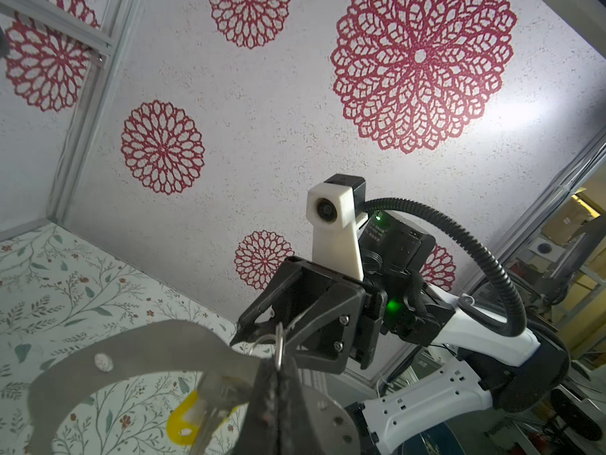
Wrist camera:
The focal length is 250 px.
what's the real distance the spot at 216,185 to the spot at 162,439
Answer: That's roughly 48.6 cm.
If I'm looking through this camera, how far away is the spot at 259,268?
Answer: Roughly 71.2 cm.
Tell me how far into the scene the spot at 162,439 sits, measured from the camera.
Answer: Maybe 37.6 cm.
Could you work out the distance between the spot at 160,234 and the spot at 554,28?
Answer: Close to 100.2 cm.
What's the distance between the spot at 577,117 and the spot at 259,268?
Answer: My estimate is 82.3 cm.
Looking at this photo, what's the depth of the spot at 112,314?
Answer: It's 48.0 cm away.
